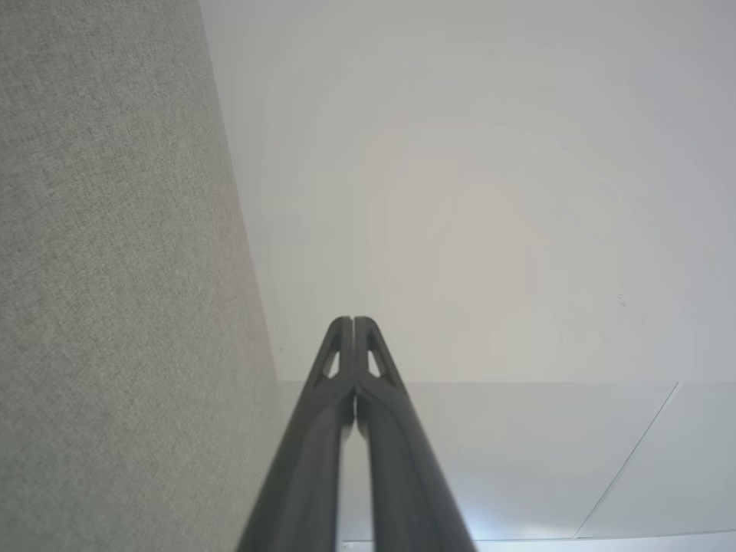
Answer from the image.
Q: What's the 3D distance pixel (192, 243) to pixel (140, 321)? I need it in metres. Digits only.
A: 0.078
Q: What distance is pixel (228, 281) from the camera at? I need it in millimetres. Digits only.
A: 338
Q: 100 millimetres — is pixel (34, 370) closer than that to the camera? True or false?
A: False.
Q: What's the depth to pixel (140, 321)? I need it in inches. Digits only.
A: 8.2
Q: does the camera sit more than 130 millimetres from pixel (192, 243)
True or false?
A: True.
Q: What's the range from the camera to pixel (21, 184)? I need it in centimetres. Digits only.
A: 13.5
